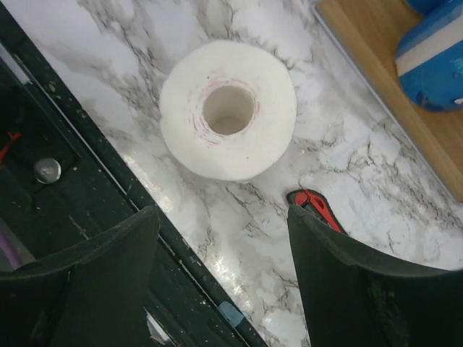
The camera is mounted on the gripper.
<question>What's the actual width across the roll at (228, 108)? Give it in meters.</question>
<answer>The width of the roll at (228, 108) is 0.105 m.</answer>
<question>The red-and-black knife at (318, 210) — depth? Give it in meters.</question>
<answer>The camera depth at the red-and-black knife at (318, 210) is 0.321 m.</answer>
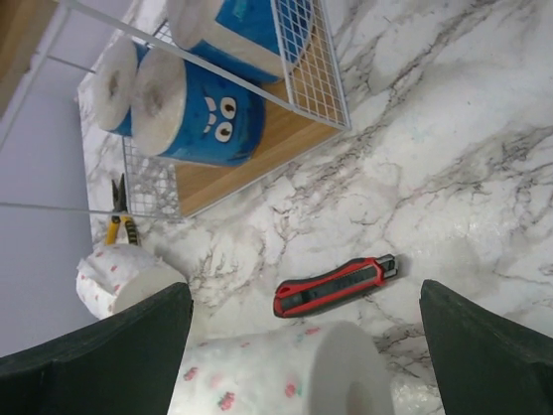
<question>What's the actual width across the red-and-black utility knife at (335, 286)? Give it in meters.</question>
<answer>The width of the red-and-black utility knife at (335, 286) is 0.032 m.</answer>
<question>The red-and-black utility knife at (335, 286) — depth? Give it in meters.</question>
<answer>The camera depth at the red-and-black utility knife at (335, 286) is 0.374 m.</answer>
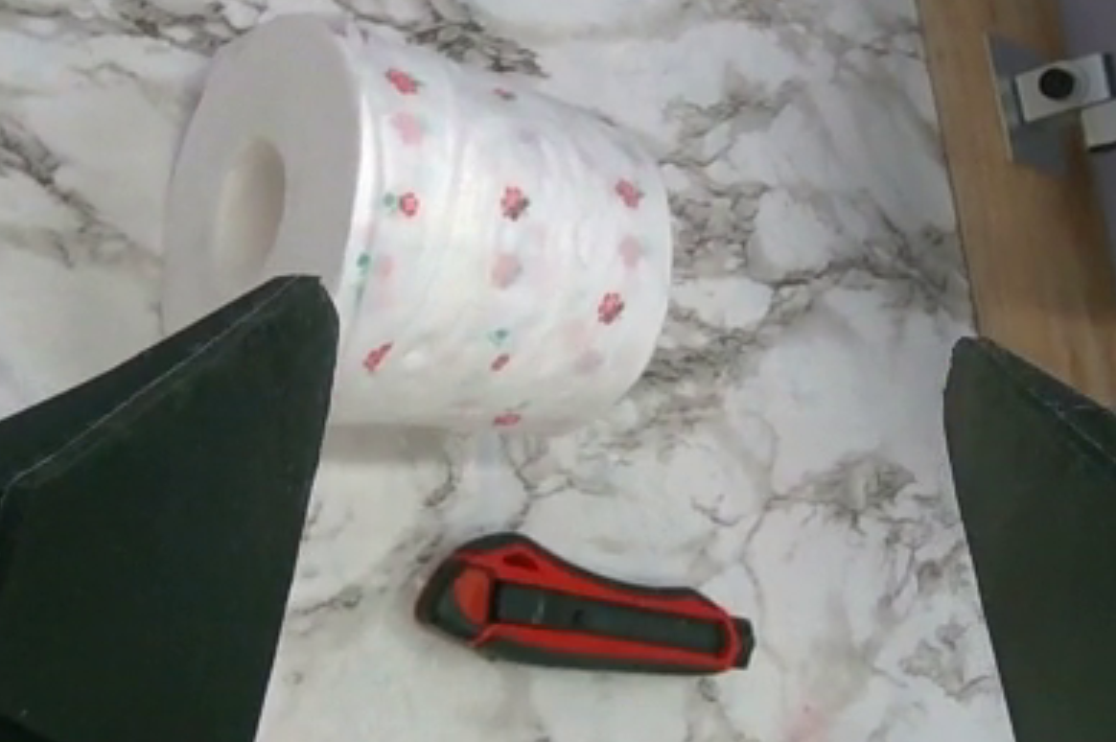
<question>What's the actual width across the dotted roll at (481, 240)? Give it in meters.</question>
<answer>The width of the dotted roll at (481, 240) is 0.102 m.</answer>
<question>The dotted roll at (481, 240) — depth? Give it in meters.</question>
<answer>The camera depth at the dotted roll at (481, 240) is 0.296 m.</answer>
